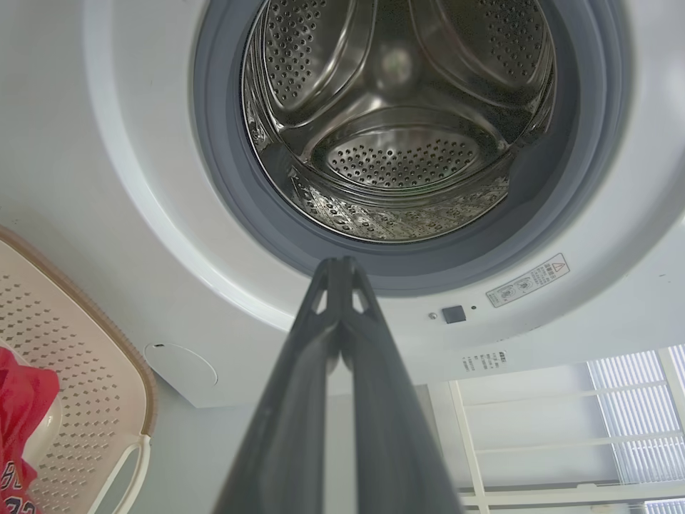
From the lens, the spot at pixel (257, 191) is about 37.0 cm away.
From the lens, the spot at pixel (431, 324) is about 40.8 cm away.
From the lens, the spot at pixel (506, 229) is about 33.7 cm away.
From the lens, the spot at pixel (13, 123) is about 31.4 cm away.
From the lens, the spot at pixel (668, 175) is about 26.6 cm away.
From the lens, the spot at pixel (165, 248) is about 37.6 cm away.
